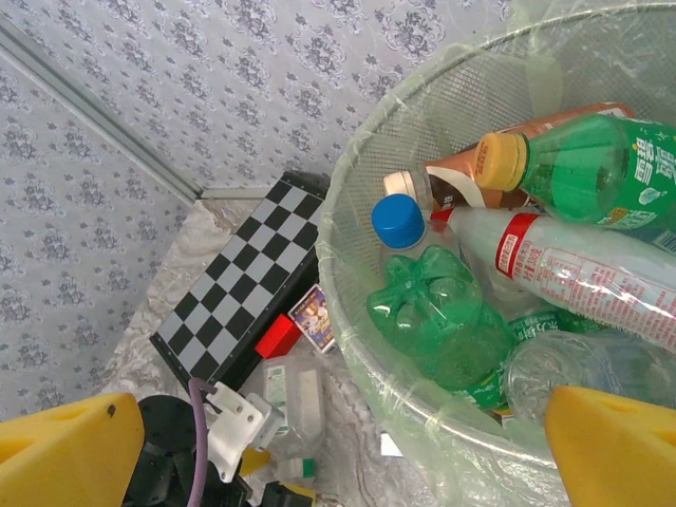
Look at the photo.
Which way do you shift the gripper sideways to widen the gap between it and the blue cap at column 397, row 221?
left
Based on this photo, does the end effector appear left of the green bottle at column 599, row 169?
yes
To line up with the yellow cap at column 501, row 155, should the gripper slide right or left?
right
